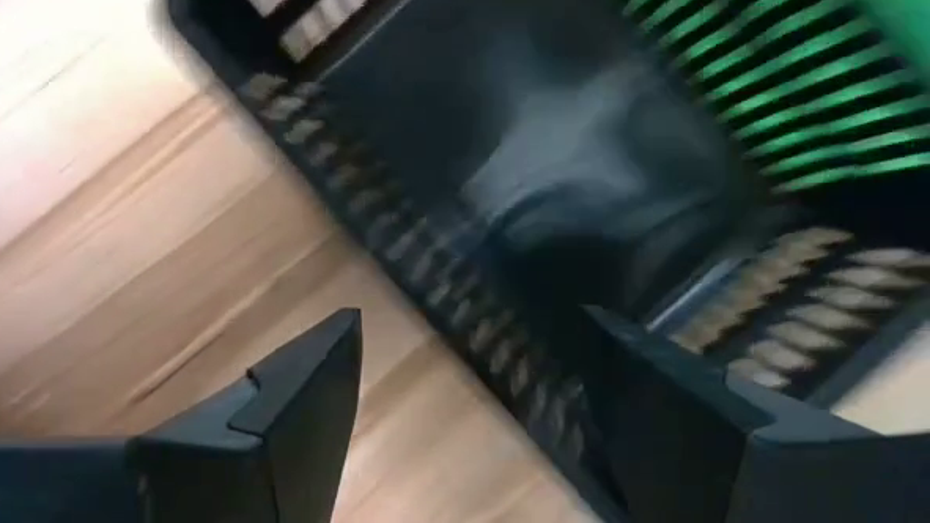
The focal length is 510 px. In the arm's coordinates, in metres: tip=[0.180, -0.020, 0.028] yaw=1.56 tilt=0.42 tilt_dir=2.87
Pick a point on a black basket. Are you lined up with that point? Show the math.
Black basket: at (375, 92)
Spot straight below the gripper: (471, 329)
Offset right in the picture: about -0.022 m
Offset up in the picture: about 0.072 m
Picture right, in the arm's axes = (cos(yaw), sin(yaw)) = (cos(1.56), sin(1.56)) = (0.011, 1.000)
Picture up, in the arm's axes = (-sin(yaw), cos(yaw)) = (-1.000, 0.011)
Move = offset right * picture right + offset up * picture up = -0.022 * (0.011, 1.000) + 0.072 * (-1.000, 0.011) = (-0.072, -0.021) m
Goal = tip + move = (0.180, -0.020) + (-0.072, -0.021) = (0.108, -0.041) m
Distance to move = sqrt((-0.072)^2 + (-0.021)^2) = 0.075 m
Lined up (within 0.02 m)? 0.075 >= 0.02, so no
